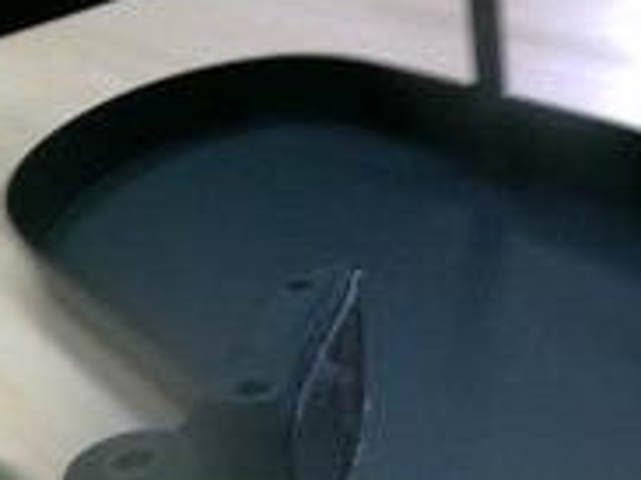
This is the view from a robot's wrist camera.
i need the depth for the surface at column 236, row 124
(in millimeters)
Approx. 364 millimeters.
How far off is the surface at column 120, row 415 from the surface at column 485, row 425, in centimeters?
Approx. 10.1 centimeters.
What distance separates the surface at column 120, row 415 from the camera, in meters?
Approx. 0.223 meters.
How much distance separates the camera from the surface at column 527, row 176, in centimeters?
Approx. 27.2 centimeters.
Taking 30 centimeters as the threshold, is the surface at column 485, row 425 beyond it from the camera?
No.
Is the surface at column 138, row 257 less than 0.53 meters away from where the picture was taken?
Yes.
